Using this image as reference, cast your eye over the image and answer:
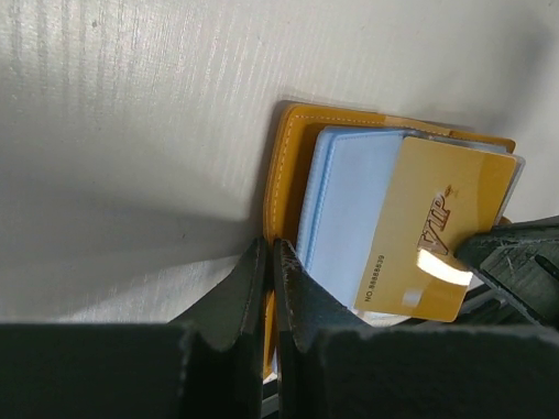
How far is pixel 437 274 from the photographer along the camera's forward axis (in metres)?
0.213

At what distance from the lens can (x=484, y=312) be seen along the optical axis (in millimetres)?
393

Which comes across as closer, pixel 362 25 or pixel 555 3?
pixel 362 25

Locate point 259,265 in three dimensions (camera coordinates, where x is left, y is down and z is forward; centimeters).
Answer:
(0.6, 1.5, 11.9)

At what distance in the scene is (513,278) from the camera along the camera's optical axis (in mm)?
201

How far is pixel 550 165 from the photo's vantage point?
372 millimetres

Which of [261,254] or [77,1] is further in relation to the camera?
[261,254]

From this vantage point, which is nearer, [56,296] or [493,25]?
[56,296]

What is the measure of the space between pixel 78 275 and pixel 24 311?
1.5 cm

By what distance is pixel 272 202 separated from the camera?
0.147m

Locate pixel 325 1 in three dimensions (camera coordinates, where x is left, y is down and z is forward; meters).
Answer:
(-0.014, -0.063, 0.129)

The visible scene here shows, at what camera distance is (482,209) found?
0.678 ft

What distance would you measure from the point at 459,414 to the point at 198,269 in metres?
0.119

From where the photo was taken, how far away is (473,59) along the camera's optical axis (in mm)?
207

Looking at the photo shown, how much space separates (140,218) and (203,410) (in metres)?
0.089

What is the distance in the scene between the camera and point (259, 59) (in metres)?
0.123

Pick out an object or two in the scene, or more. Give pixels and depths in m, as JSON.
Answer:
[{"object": "open tan-orange wallet", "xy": [288, 163], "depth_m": 0.146}]

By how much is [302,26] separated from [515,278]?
6.00 inches
